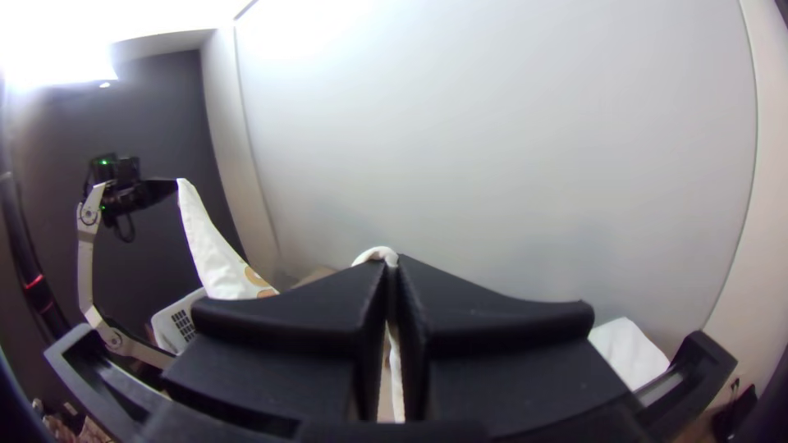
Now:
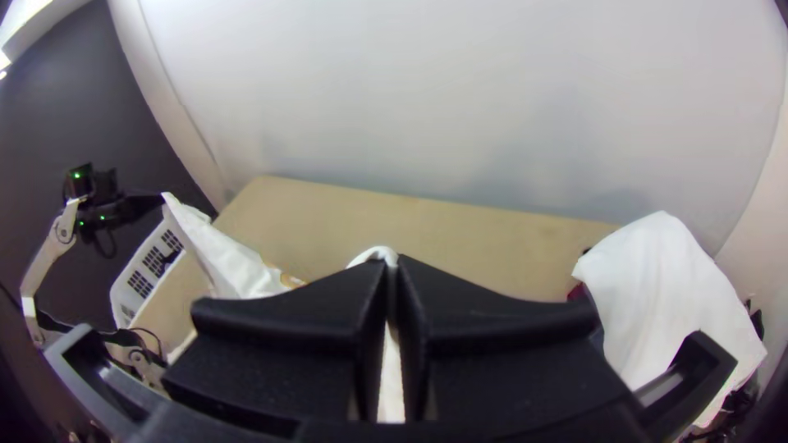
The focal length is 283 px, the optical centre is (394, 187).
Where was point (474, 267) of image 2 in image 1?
hidden
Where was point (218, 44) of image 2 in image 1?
[318, 156]
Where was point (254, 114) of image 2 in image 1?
[336, 220]
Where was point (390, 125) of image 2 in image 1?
[449, 254]
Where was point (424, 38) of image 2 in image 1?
[484, 201]
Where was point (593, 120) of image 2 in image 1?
[587, 259]
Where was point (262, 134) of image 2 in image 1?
[339, 237]
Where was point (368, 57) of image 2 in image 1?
[443, 206]
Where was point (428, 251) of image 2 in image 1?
hidden
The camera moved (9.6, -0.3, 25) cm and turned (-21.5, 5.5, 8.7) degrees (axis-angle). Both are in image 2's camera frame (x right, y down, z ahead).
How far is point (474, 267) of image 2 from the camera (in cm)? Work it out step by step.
In image 1: hidden, so can't triangulate
Estimated depth ≈ 45.4 cm
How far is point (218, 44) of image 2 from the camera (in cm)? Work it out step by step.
In image 1: (318, 156)
Lens distortion: too large to triangulate
Estimated depth ≈ 61.5 cm
